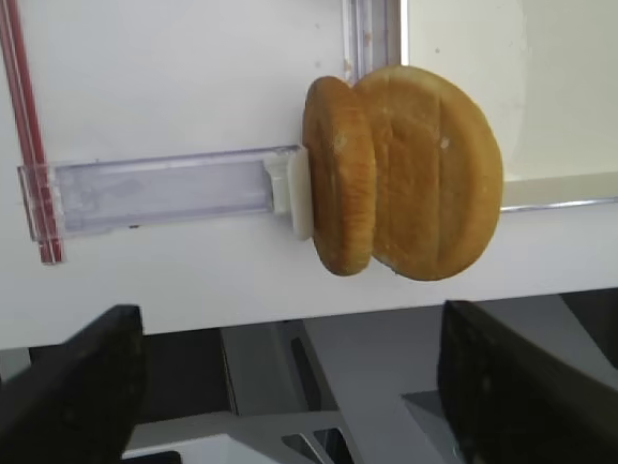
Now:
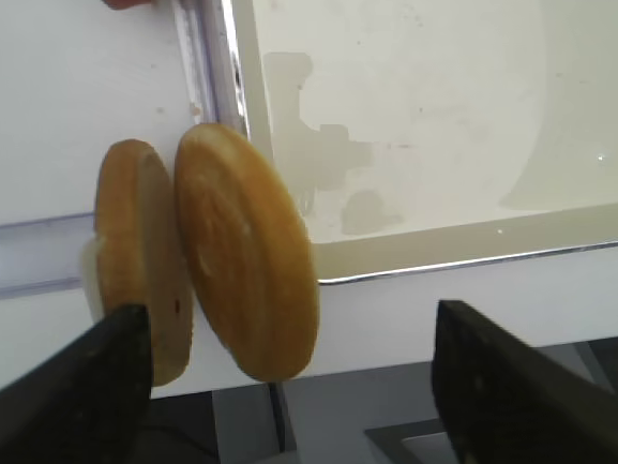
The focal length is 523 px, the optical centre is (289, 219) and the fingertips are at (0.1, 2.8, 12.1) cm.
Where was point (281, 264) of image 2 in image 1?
[482, 166]
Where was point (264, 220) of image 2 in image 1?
[468, 132]
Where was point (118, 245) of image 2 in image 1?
[359, 145]
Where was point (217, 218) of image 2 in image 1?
[400, 141]
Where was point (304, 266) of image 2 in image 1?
[500, 170]
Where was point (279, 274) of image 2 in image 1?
[479, 175]
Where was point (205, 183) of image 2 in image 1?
[388, 114]
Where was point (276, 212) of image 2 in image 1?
[480, 126]
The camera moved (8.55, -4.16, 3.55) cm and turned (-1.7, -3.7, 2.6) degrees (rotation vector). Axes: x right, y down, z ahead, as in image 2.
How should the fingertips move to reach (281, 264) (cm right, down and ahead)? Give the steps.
Match in image 1: (482, 166)
Lens distortion: small
Corrected for the turn = (482, 166) rotated by (1.7, 3.7, -2.6) degrees = (519, 139)
Disparity in x = 519 - 281 = 238 px
Pixels from centre = 519 - 289 = 230 px
Depth = (focal length · move right - pixels from centre · move ahead) / disparity = (523 · 8.55 - 230 · 3.55) / 238 = (4471.65 - 816.5) / 238 = 3655.15 / 238 = 15.4 cm
Right of the camera = (x - centre x) · depth / focal length = (281 - 289) · 15.4 / 523 = -0.2 cm
Down from the camera = (y - centre y) · depth / focal length = (264 - 219) · 15.4 / 523 = 1.3 cm
From the fingertips = (right, down, depth) - fingertips = (-0.2, 1.3, 15.4) - (0.1, 2.8, 12.1) = (-0.3, -1.5, 3.3) cm
If I closed now, would that point be between the fingertips? no
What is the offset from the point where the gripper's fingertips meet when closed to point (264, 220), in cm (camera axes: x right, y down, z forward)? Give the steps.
Match in image 1: (468, 132)
Lens distortion: small
Corrected for the turn = (468, 132) rotated by (1.7, 3.7, -2.6) degrees = (503, 105)
Disparity in x = 503 - 264 = 239 px
Pixels from centre = 503 - 289 = 214 px
Depth = (focal length · move right - pixels from centre · move ahead) / disparity = (523 · 8.55 - 214 · 3.55) / 239 = (4471.65 - 759.7) / 239 = 3711.95 / 239 = 15.5 cm
Right of the camera = (x - centre x) · depth / focal length = (264 - 289) · 15.5 / 523 = -0.7 cm
Down from the camera = (y - centre y) · depth / focal length = (220 - 219) · 15.5 / 523 = 0.0 cm
From the fingertips = (right, down, depth) - fingertips = (-0.7, 0.0, 15.5) - (0.1, 2.8, 12.1) = (-0.8, -2.8, 3.4) cm
If I closed now, would that point be between the fingertips? no
